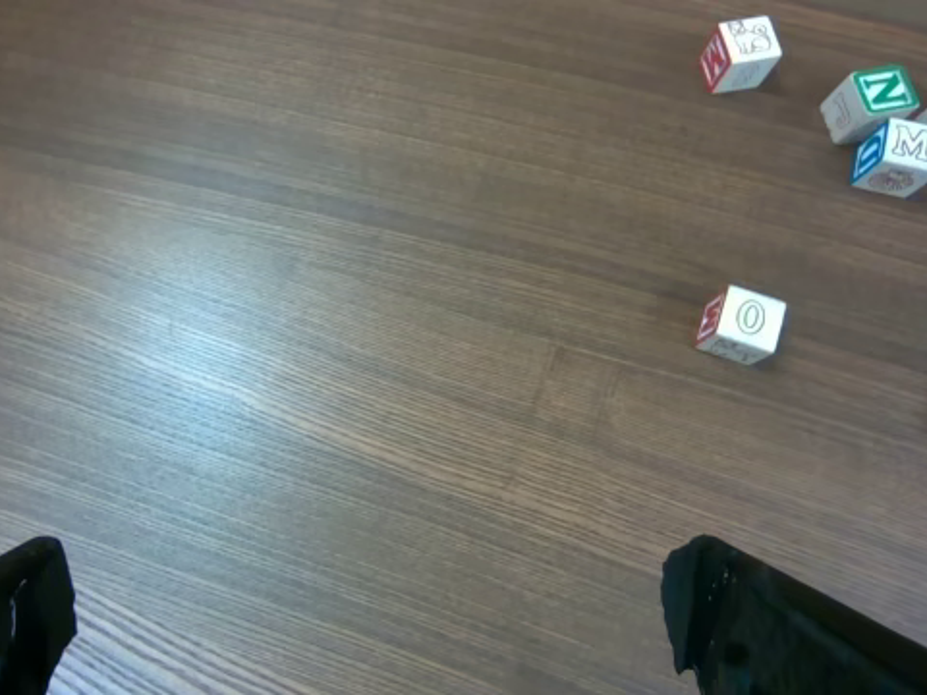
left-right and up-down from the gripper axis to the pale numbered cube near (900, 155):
29 centimetres right, 2 centimetres up
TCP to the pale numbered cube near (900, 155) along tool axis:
29 centimetres
